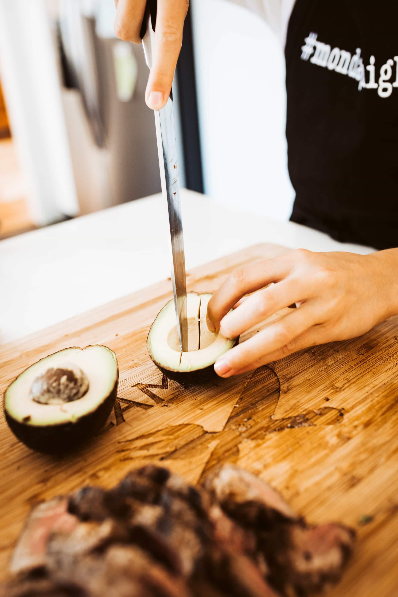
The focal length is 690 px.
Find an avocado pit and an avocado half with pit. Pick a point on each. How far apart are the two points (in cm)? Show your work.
Avocado pit: at (59, 385), depth ~ 44.3 cm
Avocado half with pit: at (62, 399), depth ~ 44.4 cm
Offset in the image plane ~ 0.9 cm
Depth offset = 44.4 - 44.3 = 0.1 cm
Straight-line distance = sqrt(offset in the image plane**2 + depth offset**2) = sqrt(0.9**2 + 0.1**2) = 0.9 cm
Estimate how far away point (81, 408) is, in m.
0.441
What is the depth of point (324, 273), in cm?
49.4
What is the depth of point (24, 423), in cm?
43.0
